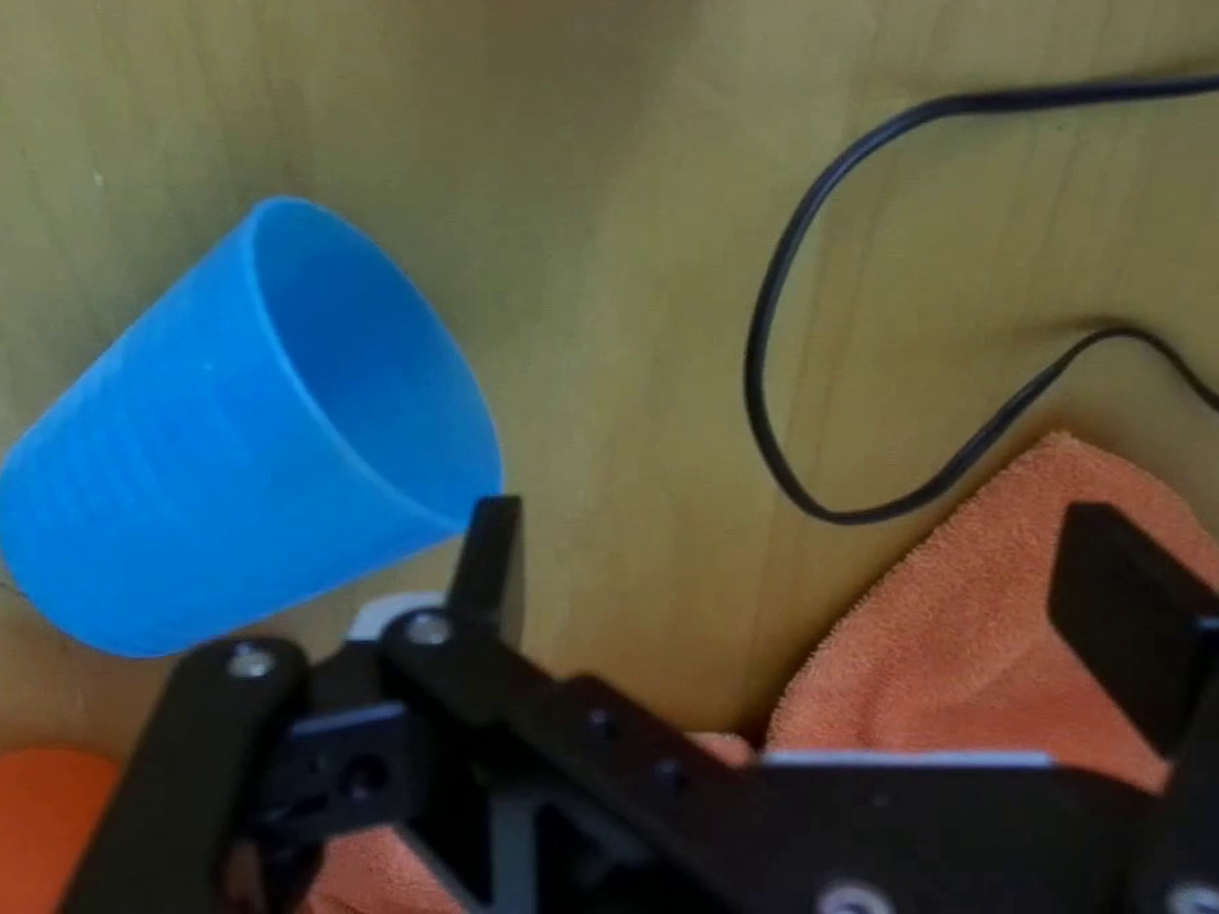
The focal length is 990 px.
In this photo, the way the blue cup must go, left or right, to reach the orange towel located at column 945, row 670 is right.
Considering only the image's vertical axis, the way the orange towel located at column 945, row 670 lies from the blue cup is down.
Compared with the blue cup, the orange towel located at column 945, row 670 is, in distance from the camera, farther.
